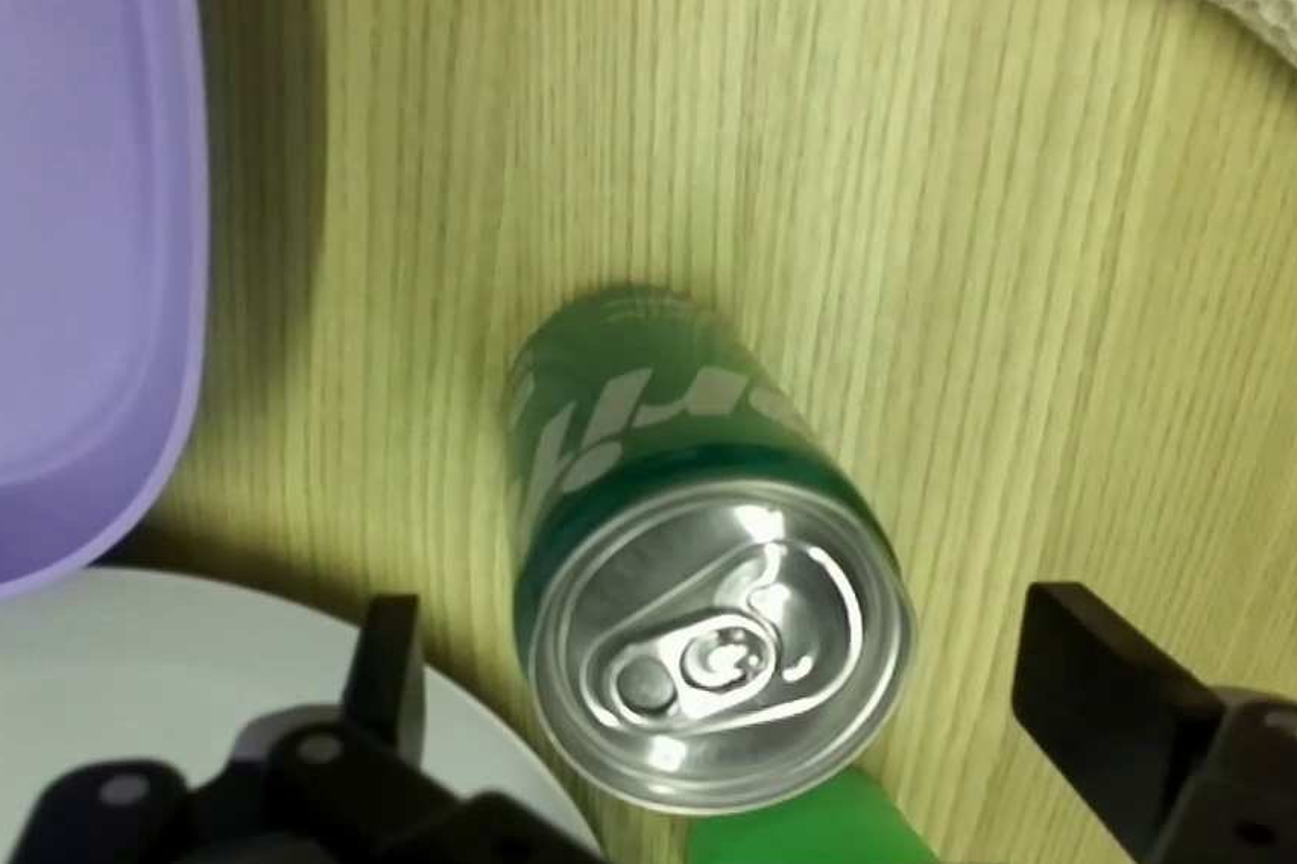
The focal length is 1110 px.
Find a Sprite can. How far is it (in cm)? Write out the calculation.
Position in the image: (716, 617)
Opposite edges: (514, 604), (856, 491)
Apparent size = √((856 - 514)² + (604 - 491)²) = 360 px
Physical size ≈ 5.0 cm
Distance = focal length · physical size / apparent size = 1110 · 5.0 / 360 = 15.4 cm
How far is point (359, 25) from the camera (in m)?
0.22
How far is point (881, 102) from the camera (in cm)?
22.4
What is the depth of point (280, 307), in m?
0.24
